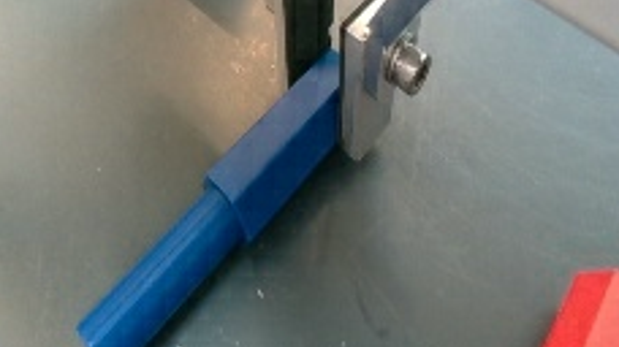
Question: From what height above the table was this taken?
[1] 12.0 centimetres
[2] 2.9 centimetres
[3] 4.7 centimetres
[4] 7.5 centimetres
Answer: [1] 12.0 centimetres

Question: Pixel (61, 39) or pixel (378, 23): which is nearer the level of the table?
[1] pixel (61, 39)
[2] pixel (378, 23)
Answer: [1] pixel (61, 39)

